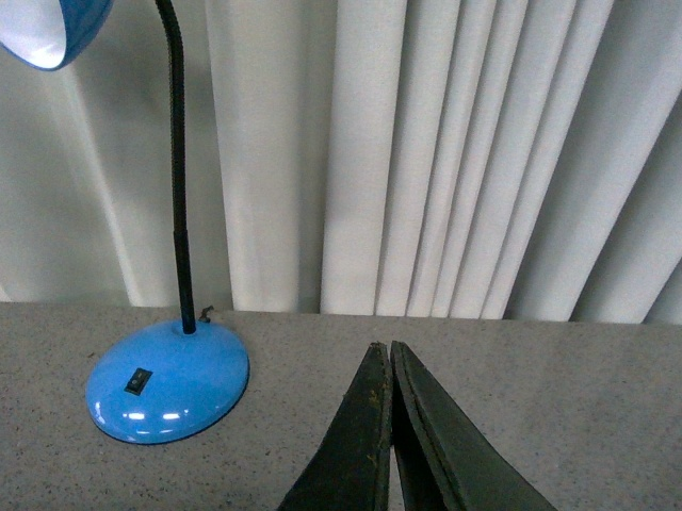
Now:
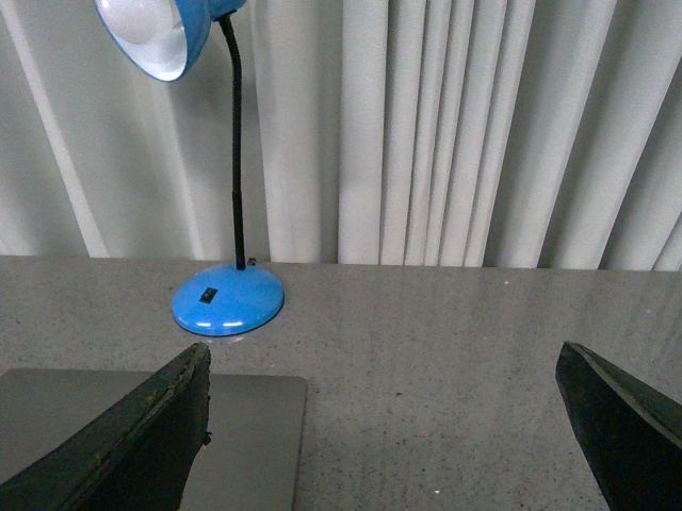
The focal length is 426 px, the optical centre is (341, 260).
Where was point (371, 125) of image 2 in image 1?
[374, 140]
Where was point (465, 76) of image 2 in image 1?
[509, 77]
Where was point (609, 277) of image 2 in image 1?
[661, 338]
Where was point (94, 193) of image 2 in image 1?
out of view
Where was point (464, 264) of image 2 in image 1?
[481, 316]
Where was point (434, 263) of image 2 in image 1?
[443, 314]
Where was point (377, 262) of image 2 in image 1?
[372, 312]
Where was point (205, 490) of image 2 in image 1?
out of view
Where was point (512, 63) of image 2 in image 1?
[578, 62]
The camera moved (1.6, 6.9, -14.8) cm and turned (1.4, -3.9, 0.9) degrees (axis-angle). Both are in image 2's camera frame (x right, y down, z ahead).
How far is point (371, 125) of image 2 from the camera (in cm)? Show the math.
In image 1: (374, 140)
Lens distortion: small
Without the rotation = (374, 140) rotated by (-1.4, 3.9, -0.9) degrees = (401, 150)
Disparity in x = 401 − 371 = 30 px
Pixels from centre = 401 − 341 = 60 px
Depth = (focal length × move right − pixels from centre × move ahead) / disparity = (426 × 1.6 − 60 × (-14.8)) / 30 = (681.6 − (-888)) / 30 = 1569.6 / 30 = 52.3 cm
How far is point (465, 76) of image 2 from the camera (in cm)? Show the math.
In image 1: (509, 77)
Lens distortion: small
Without the rotation = (509, 77) rotated by (-1.4, 3.9, -0.9) degrees = (539, 81)
Disparity in x = 539 − 465 = 74 px
Pixels from centre = 539 − 341 = 198 px
Depth = (focal length × move right − pixels from centre × move ahead) / disparity = (426 × 1.6 − 198 × (-14.8)) / 74 = (681.6 − (-2930.4)) / 74 = 3612 / 74 = 48.8 cm
